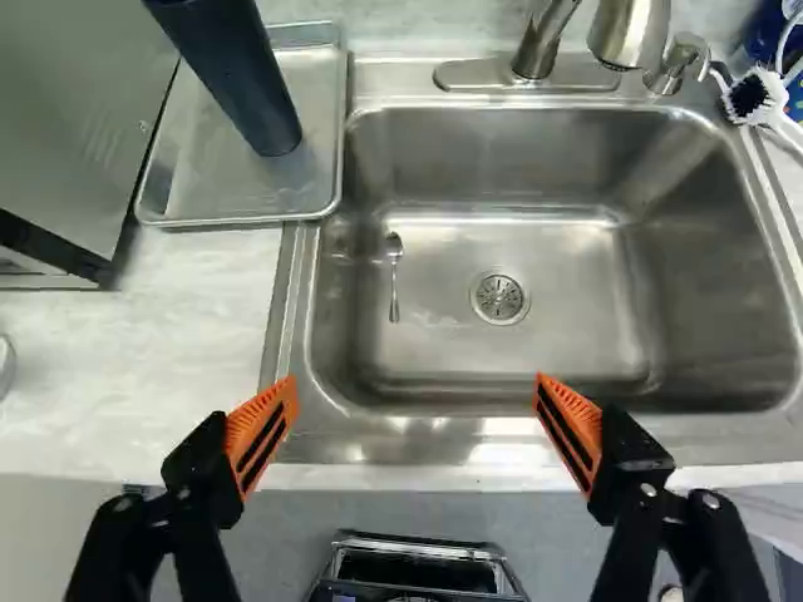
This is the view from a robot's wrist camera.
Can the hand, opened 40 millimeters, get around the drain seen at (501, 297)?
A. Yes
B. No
B. No
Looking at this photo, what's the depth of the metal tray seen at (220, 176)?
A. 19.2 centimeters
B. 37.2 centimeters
B. 37.2 centimeters
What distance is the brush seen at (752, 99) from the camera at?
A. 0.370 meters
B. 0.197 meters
A. 0.370 meters
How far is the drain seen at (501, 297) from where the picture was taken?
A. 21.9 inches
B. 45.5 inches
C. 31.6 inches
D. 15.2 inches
A. 21.9 inches
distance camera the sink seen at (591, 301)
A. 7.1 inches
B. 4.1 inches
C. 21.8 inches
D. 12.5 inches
C. 21.8 inches
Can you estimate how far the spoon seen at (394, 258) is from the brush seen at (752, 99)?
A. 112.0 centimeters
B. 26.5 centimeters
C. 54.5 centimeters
C. 54.5 centimeters
